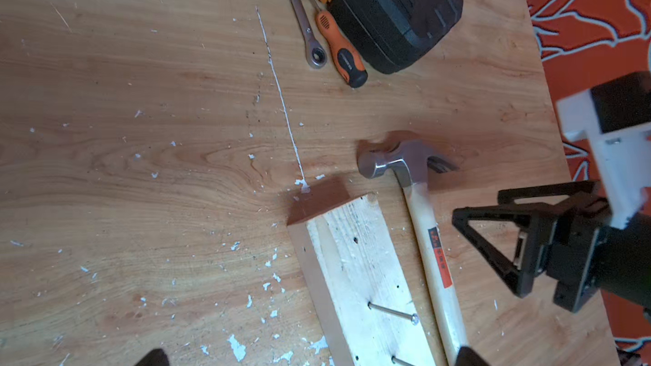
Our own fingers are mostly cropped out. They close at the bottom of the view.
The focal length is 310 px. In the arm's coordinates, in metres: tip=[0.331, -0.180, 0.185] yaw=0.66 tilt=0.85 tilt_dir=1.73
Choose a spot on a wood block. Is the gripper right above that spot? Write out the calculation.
Wood block: pixel (343, 245)
Where the gripper would land: (207, 310)
Gap right in the picture ≈ 0.100 m
Gap up in the picture ≈ 0.047 m
Picture right, in the arm's axes = (cos(yaw), sin(yaw)) = (cos(0.66), sin(0.66)) = (0.790, 0.613)
Picture up, in the arm's axes = (-sin(yaw), cos(yaw)) = (-0.613, 0.790)
Move = gap right × picture right + gap up × picture up = 0.100 × (0.790, 0.613) + 0.047 × (-0.613, 0.790) = (0.050, 0.098) m
Goal = tip + move = (0.331, -0.180) + (0.050, 0.098) = (0.381, -0.082) m
Distance to move = √(0.050² + 0.098²) = 0.110 m
Lined up (within 0.02 m)? 0.110 ≥ 0.02, so no
